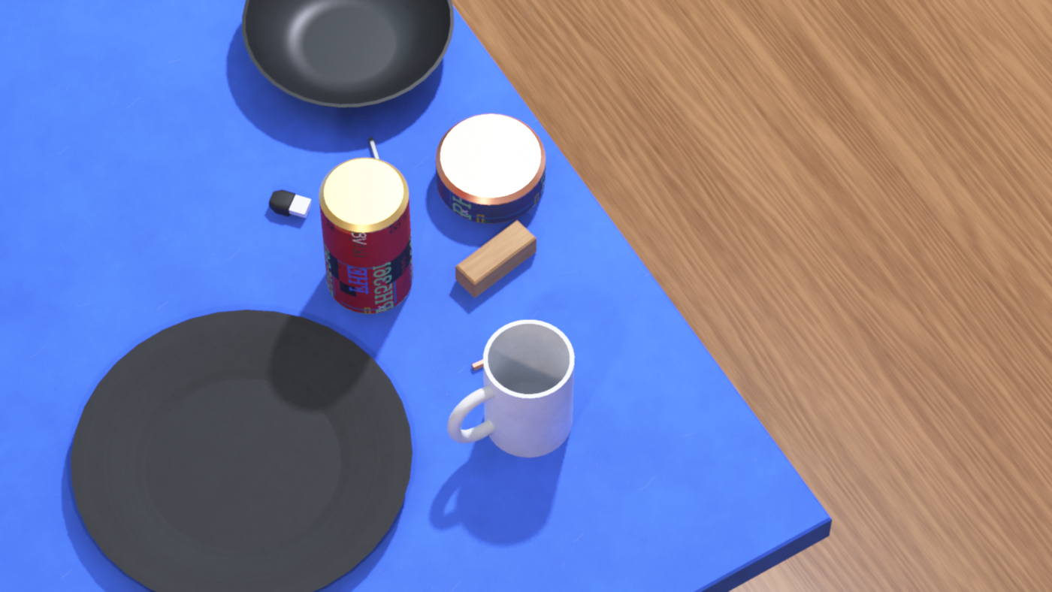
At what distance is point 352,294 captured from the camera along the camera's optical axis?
245.1 centimetres

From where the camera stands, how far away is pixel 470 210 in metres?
2.50

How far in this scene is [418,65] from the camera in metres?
2.58

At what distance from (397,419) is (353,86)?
0.31 metres

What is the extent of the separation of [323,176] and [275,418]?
0.22m

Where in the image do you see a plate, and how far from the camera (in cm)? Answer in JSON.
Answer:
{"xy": [241, 456], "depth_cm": 240.7}

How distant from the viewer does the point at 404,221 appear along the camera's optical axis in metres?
2.40

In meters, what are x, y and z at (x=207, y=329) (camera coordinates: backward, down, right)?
(-2.452, 0.025, -0.240)

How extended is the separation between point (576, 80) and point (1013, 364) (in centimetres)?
55.4

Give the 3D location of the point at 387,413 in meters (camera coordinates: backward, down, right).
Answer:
(-2.414, 0.087, -0.103)

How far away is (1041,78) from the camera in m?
3.44

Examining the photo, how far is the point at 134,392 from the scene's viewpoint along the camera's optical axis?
7.960 feet

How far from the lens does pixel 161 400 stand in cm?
242.8

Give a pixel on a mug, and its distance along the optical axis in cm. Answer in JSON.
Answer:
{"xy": [522, 391], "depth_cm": 243.7}

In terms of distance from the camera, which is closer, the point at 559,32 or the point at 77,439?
the point at 77,439

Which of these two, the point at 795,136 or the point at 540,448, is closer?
the point at 540,448

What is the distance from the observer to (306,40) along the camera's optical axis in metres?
2.61

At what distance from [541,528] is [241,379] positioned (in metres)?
0.26

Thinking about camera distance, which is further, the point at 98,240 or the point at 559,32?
the point at 559,32
